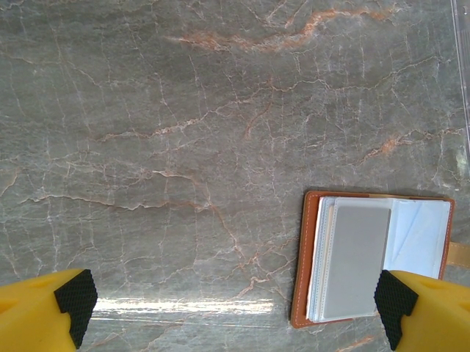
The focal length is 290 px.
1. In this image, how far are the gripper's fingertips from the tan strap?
About 28.3 cm
